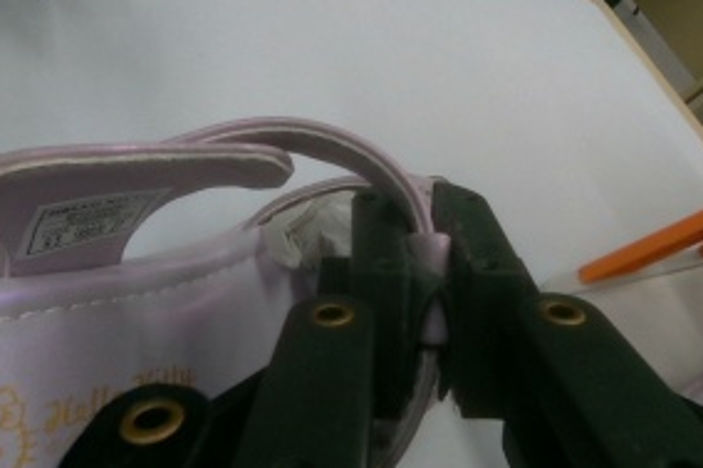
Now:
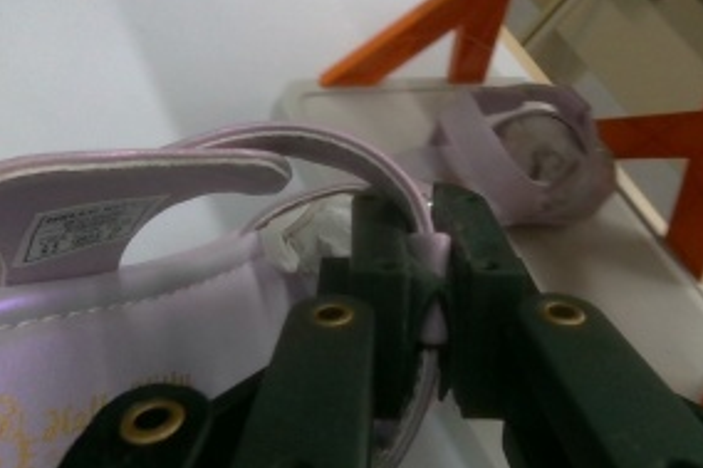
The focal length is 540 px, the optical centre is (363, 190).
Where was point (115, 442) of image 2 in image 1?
on the gripper
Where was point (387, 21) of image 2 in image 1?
[616, 161]
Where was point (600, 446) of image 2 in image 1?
on the gripper
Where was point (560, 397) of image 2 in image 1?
on the gripper
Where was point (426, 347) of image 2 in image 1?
on the gripper
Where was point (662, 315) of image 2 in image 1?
out of view
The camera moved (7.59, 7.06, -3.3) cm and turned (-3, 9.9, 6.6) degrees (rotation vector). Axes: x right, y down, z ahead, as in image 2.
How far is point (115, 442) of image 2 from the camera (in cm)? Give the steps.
Match in image 1: it moves with the camera, so can't triangulate
Estimated depth ≈ 5.2 cm
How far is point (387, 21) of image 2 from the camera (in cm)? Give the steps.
Match in image 1: (616, 161)
Lens distortion: small
Corrected for the turn = (616, 161) rotated by (3, -9.9, -6.6) degrees = (505, 113)
Parallax in x = 505 - 387 = 118 px
Pixels from centre = 505 - 363 = 142 px
Depth = (focal length · move right - pixels from centre · move ahead) / parallax = (540 · 7.59 - 142 · (-3.3)) / 118 = (4098.6 - (-468.6)) / 118 = 4567.2 / 118 = 38.7 cm
